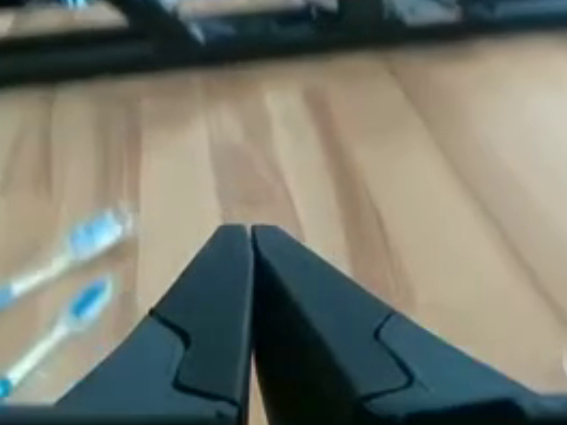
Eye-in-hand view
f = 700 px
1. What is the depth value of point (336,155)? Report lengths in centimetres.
43.1
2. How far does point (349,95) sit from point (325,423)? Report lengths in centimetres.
43.0
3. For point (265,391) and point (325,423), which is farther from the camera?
point (265,391)
